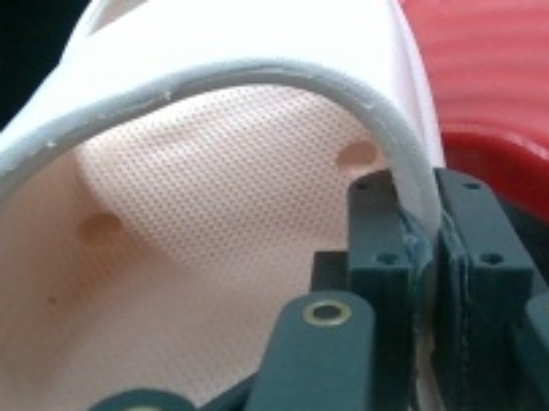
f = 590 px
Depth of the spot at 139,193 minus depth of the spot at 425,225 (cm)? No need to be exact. The distance from the camera to the spot at 139,193 minus the distance to the spot at 425,225 comes out to 8 cm.
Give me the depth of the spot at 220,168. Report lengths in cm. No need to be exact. Along the camera's viewing axis, the spot at 220,168 is 17 cm out.
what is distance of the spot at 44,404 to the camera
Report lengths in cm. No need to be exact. Measured from the camera, the spot at 44,404 is 13 cm away.
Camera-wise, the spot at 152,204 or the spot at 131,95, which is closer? Between the spot at 131,95 and the spot at 152,204, the nearer to the camera turns out to be the spot at 131,95.
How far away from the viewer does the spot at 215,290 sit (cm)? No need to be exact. The distance from the camera to the spot at 215,290 is 15 cm.
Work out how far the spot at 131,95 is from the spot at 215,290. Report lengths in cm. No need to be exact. From the spot at 131,95 to the spot at 215,290 it is 7 cm.
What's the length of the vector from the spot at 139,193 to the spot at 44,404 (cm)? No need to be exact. The distance from the spot at 139,193 to the spot at 44,404 is 6 cm.
